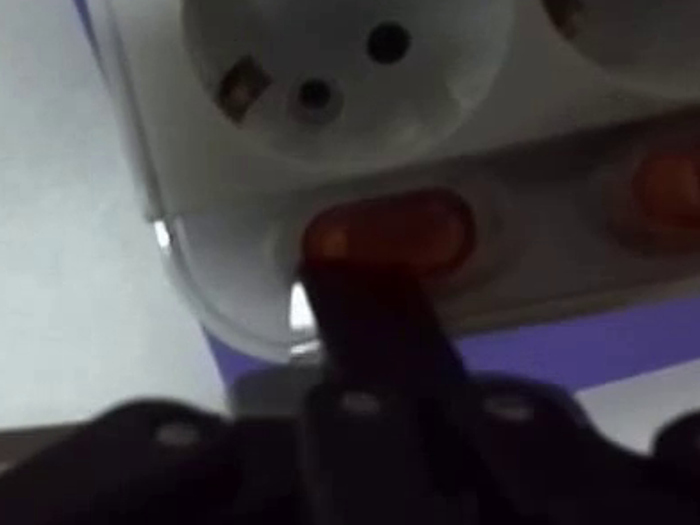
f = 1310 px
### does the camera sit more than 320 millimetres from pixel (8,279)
no

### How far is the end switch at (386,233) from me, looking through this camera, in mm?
171 millimetres

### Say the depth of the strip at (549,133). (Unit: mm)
166 millimetres

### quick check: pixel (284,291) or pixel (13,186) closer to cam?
pixel (284,291)

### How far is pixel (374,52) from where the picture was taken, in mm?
179 millimetres

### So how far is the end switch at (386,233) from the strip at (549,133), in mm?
23 millimetres

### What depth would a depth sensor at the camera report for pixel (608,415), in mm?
222 millimetres

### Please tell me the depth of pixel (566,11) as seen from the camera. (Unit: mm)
173 millimetres

